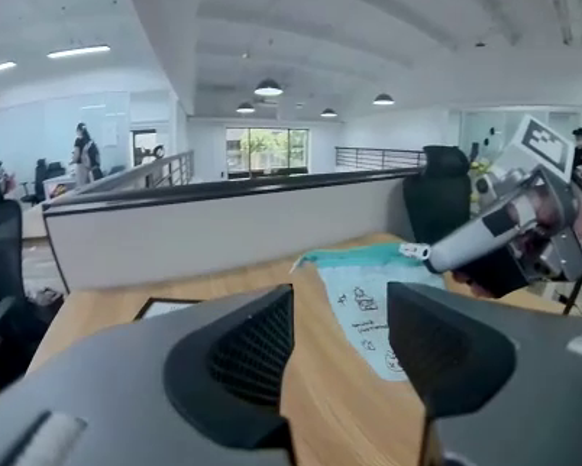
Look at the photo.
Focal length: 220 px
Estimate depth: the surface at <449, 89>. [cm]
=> 364.5 cm
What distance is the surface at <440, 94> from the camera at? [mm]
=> 3871 mm
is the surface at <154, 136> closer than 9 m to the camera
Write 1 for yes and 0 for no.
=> 1
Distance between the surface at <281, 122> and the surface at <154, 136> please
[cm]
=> 345.8 cm
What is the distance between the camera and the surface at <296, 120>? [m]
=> 6.030 m
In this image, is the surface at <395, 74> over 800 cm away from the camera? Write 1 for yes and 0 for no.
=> 0
